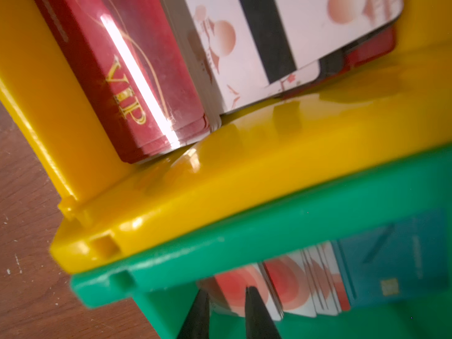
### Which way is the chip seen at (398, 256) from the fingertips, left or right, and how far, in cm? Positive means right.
8.5

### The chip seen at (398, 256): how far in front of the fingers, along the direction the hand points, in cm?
1.8

